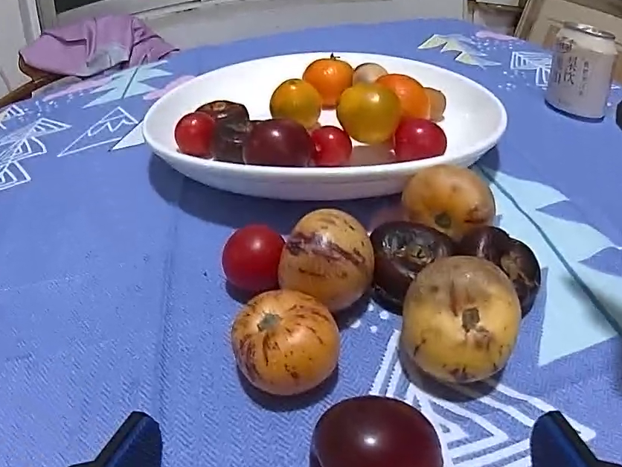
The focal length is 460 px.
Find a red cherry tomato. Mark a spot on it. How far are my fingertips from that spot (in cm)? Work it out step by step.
Where the fingertips would meet: pixel (344, 410), depth ≈ 13.1 cm
Red cherry tomato: pixel (250, 258), depth ≈ 19.1 cm
Forward = object depth - fingertip depth = 19.1 - 13.1 = 6.0 cm
Right of the fingertips ≈ -4.0 cm
Down from the fingertips ≈ -4.8 cm
Straight-line distance = √(forward² + right² + down²) = √(6.0² + (-4.0)² + (-4.8)²) = 8.7 cm
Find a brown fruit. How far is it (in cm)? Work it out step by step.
Pixel: (445, 197)
Opposite edges: (409, 181), (493, 218)
Size in the image = √((493 - 409)² + (218 - 181)²) = 92 px
True size ≈ 4.4 cm
Depth = focal length × true size / size in the image = 460 × 4.4 / 92 = 22.0 cm
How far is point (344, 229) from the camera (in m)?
0.18
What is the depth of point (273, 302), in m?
0.16
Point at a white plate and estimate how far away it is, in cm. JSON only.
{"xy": [473, 124], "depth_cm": 31.4}
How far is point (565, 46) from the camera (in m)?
0.35
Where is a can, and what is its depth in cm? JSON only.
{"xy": [585, 53], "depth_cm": 33.6}
